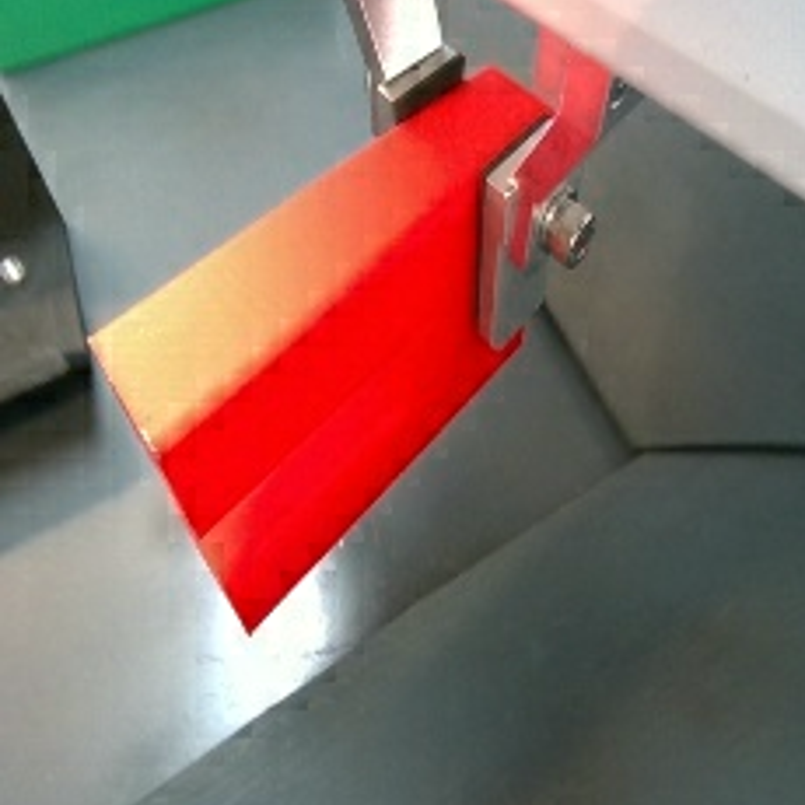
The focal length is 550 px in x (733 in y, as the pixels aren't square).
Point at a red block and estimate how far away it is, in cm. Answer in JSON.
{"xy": [278, 386], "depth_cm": 10.5}
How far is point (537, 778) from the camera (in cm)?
13.3
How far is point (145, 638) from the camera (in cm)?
20.3
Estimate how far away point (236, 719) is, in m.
0.194
